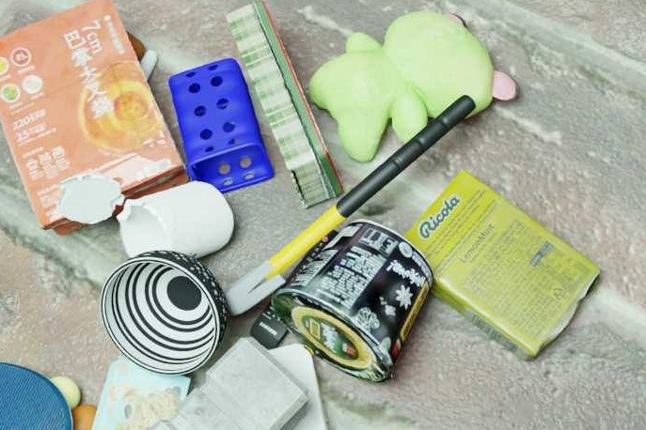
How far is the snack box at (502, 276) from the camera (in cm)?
87.2
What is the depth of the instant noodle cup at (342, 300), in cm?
83.6
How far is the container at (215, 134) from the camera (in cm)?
93.6
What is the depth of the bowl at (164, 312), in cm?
82.5
